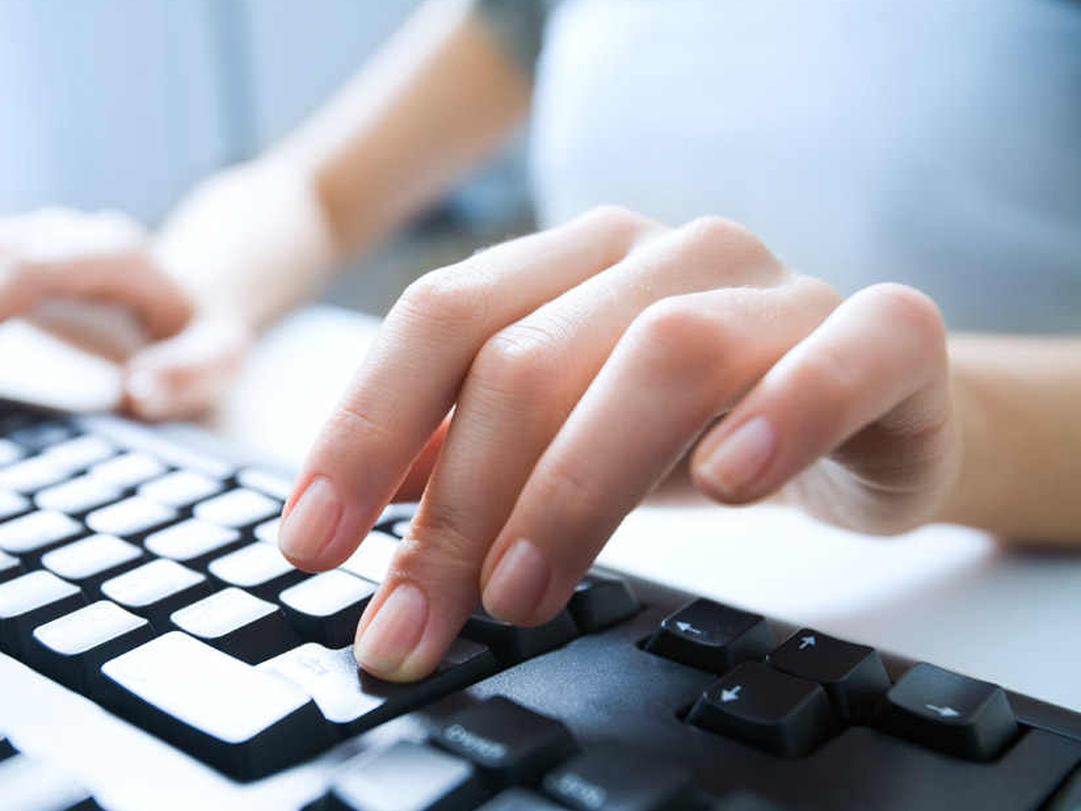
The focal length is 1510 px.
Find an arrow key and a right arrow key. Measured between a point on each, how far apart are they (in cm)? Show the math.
Arrow key: at (766, 710), depth ≈ 18.3 cm
Right arrow key: at (947, 713), depth ≈ 18.3 cm
Offset across the image ≈ 2.2 cm
Depth offset = 18.3 - 18.3 = 0.0 cm
Total distance = √(offset across the image² + depth offset²) = √(2.2² + 0.0²) = 2.2 cm
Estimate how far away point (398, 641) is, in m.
0.20
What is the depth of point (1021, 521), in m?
0.27
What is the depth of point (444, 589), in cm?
20.5
